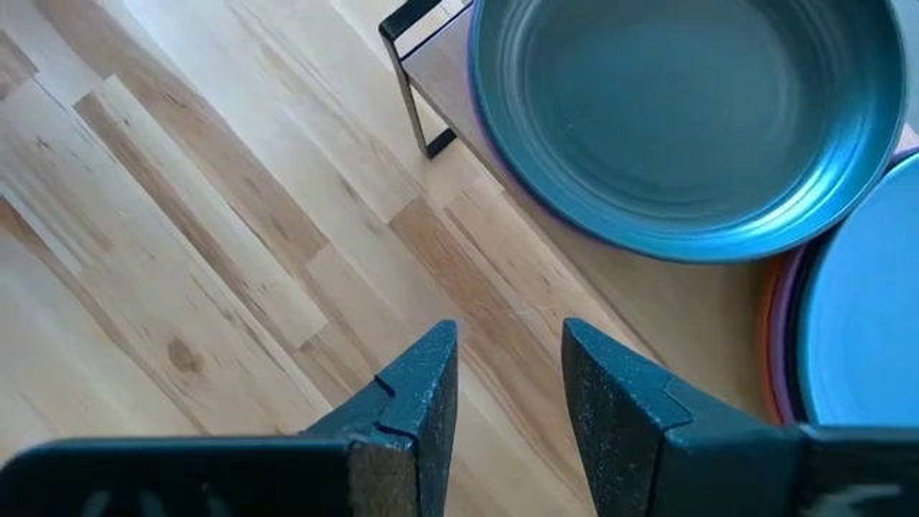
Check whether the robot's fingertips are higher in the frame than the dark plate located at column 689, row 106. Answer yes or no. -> no
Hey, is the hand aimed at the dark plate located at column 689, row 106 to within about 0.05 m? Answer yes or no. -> no
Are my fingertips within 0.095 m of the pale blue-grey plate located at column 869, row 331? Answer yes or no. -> no
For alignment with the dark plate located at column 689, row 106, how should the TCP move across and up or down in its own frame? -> right 0.094 m and up 0.046 m
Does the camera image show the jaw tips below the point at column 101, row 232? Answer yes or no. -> yes
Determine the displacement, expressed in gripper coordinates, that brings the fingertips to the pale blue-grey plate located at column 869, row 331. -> right 0.169 m, down 0.048 m and forward 0.088 m
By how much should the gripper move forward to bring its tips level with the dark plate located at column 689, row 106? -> 0.137 m
